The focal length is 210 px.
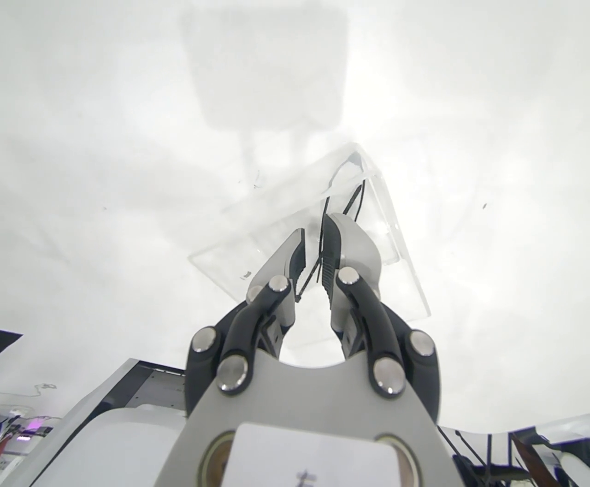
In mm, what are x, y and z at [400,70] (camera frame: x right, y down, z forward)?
(38, -68, 88)

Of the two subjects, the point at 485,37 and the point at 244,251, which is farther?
the point at 244,251

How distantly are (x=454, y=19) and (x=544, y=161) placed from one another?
0.085m

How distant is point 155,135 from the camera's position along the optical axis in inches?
4.13

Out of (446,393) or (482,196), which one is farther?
(446,393)

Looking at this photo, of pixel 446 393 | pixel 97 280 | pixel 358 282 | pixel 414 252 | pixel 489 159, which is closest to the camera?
pixel 358 282

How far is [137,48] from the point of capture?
8.6 centimetres

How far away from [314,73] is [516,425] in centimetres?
57.3

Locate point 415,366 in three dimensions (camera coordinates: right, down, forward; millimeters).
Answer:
(30, 41, 61)

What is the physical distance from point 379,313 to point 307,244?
0.257ft

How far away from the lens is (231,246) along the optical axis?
14.3 centimetres

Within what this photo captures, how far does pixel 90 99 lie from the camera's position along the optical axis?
9.7 cm

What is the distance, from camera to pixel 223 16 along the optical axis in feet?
0.264

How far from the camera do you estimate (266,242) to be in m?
0.141

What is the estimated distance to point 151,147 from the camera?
10.8 cm

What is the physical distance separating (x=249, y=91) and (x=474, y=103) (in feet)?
0.339

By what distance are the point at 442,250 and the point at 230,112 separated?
153 mm

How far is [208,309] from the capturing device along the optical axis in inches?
7.22

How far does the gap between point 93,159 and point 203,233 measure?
0.219 feet

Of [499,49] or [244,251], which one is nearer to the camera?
[499,49]

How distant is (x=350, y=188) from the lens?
0.118 meters

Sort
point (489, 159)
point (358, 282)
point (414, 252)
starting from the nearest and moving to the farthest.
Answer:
point (358, 282), point (489, 159), point (414, 252)

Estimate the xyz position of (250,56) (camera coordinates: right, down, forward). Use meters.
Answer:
(-0.027, -0.073, 0.087)
